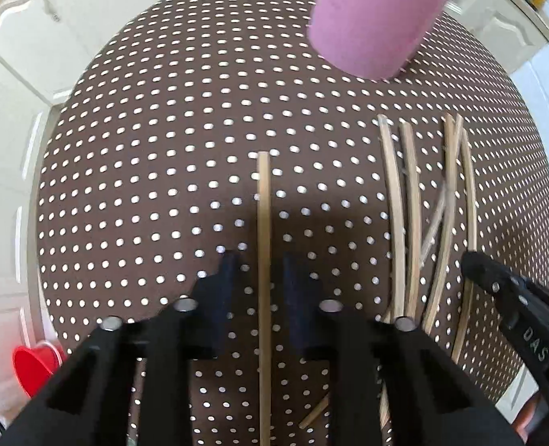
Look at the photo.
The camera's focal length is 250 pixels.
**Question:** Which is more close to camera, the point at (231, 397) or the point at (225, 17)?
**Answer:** Going with the point at (231, 397).

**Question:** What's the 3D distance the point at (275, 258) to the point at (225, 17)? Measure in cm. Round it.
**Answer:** That's roughly 17 cm.

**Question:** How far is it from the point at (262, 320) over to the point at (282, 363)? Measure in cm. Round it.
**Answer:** approx 3 cm

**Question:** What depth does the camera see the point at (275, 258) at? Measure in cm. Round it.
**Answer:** That's 12 cm.

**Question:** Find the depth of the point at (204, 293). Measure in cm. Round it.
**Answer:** It's 9 cm away.

